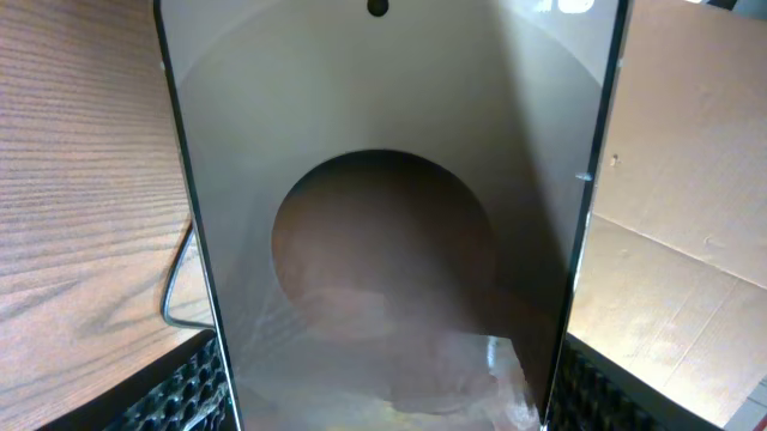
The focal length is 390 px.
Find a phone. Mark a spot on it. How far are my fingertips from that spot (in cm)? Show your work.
Where the fingertips would meet: pixel (382, 353), depth ≈ 9.5 cm
Phone: pixel (392, 120), depth ≈ 6.9 cm
Ahead = object depth − fingertip depth = 6.9 − 9.5 = -2.6 cm
Right of the fingertips ≈ 0.2 cm
Down from the fingertips ≈ -5.1 cm
Distance = √(ahead² + right² + down²) = √((-2.6)² + 0.2² + (-5.1)²) = 5.7 cm
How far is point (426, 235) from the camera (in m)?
0.077
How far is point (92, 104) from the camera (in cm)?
19.9
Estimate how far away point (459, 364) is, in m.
0.089
